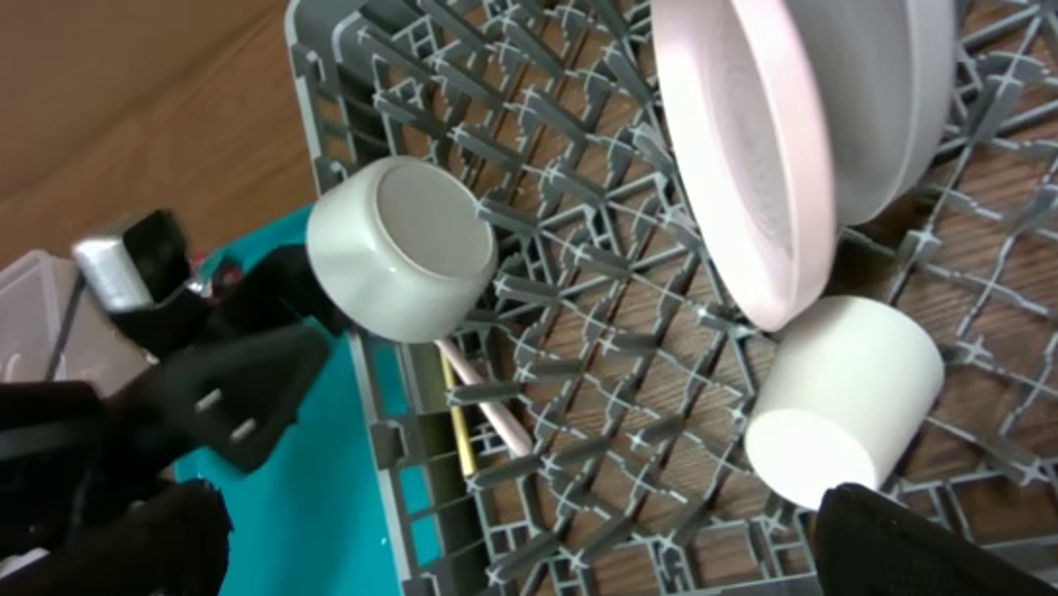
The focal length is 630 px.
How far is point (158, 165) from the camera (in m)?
0.69
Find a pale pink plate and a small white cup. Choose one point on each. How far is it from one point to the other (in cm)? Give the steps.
Pale pink plate: pixel (744, 109), depth: about 34.1 cm
Small white cup: pixel (857, 377), depth: about 27.5 cm
Difference in the image plane: about 13.8 cm
Depth difference = 34.1 - 27.5 = 6.6 cm
Distance = sqrt(difference in the image plane^2 + depth difference^2) = sqrt(13.8^2 + 6.6^2) = 15.3 cm
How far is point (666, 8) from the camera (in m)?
0.33
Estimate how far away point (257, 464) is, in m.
0.30
